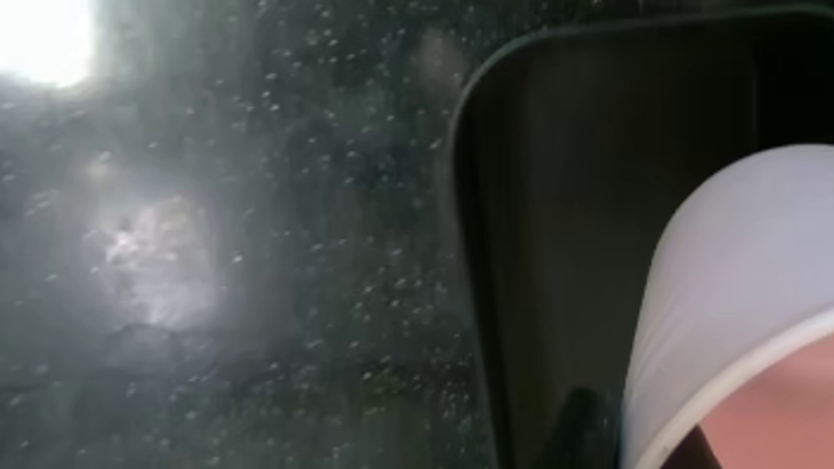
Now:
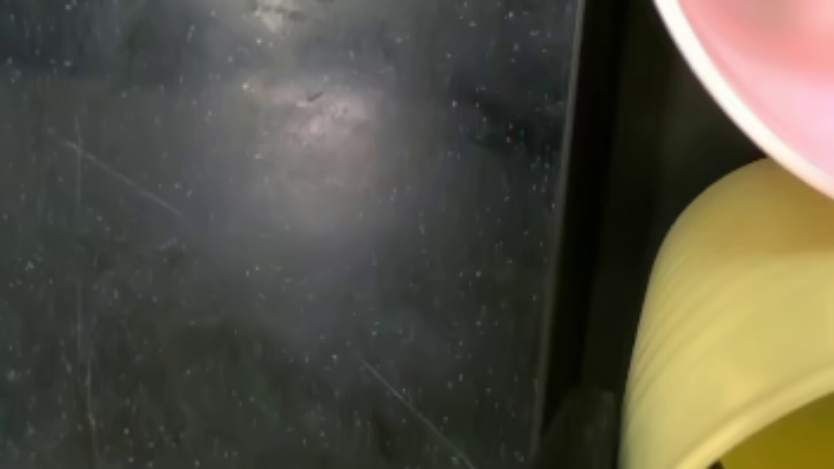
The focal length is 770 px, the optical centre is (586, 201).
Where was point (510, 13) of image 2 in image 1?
[394, 301]
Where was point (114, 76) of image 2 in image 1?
[70, 441]
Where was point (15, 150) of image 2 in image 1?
out of view
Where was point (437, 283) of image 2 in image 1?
out of view
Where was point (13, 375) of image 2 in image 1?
out of view
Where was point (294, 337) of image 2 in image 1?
out of view
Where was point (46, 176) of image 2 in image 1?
out of view
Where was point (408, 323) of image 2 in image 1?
out of view
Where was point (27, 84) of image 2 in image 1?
out of view
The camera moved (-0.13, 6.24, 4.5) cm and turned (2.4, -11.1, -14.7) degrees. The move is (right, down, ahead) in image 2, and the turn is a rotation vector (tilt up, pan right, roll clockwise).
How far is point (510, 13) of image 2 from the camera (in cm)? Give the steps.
Same point in image 1: (394, 301)
Lens distortion: small
Without the rotation = (394, 301) rotated by (-2.4, 11.1, 14.7) degrees = (522, 298)
Parallax in y = 298 − 13 = 285 px
Pixels from centre = 298 − 201 = 97 px
Depth = (focal length × move down − pixels from centre × move ahead) / parallax = (770 × 6.24 − 97 × 4.5) / 285 = (4804.8 − 436.5) / 285 = 4368.3 / 285 = 15.3 cm
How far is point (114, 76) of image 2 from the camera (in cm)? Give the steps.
Same point in image 1: (70, 441)
Lens distortion: small
Without the rotation = (70, 441) rotated by (-2.4, 11.1, 14.7) degrees = (217, 341)
Parallax in y = 341 − 76 = 265 px
Pixels from centre = 341 − 201 = 140 px
Depth = (focal length × move down − pixels from centre × move ahead) / parallax = (770 × 6.24 − 140 × 4.5) / 265 = (4804.8 − 630) / 265 = 4174.8 / 265 = 15.8 cm
